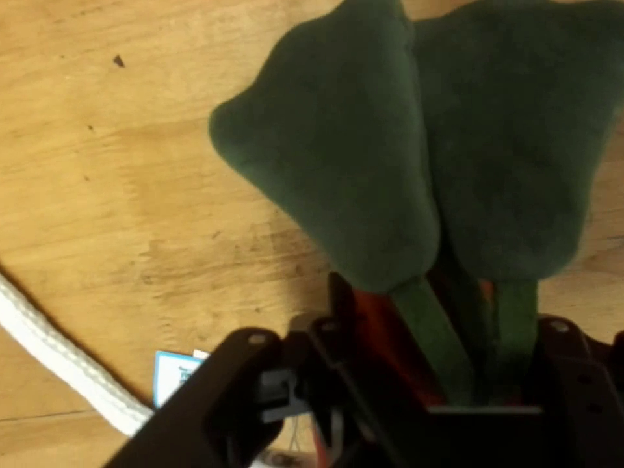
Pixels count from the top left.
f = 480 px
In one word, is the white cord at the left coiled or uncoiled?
Uncoiled
The plush at x=462, y=149 is how far from the camera?
About 4.5 inches.
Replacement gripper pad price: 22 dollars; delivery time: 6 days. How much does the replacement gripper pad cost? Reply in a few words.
22 dollars
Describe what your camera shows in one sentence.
A soft toy with two dark green leaf-like flaps and some orange-red fabric is at a black gripper above a wooden surface, with a white cord and a small tag off to the left.
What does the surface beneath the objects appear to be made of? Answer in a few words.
It looks like wood.
In this image, which is closer: the point at x=379, y=342 or the point at x=307, y=309?
The point at x=379, y=342.
